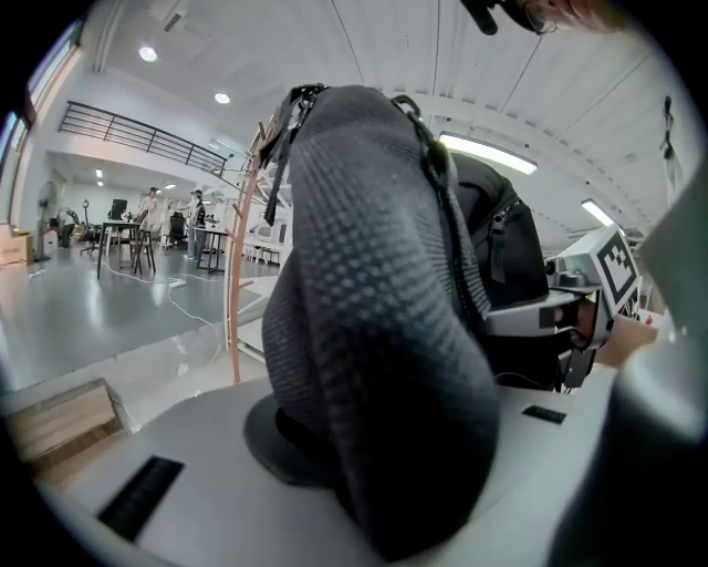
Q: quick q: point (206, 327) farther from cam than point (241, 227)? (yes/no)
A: yes
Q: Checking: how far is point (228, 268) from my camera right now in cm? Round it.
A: Somewhere near 115 centimetres.
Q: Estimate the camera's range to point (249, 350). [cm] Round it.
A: The camera is 121 centimetres from point (249, 350).
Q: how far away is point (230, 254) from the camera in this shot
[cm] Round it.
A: Depth: 114 centimetres.
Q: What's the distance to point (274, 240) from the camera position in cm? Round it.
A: About 112 centimetres from the camera.
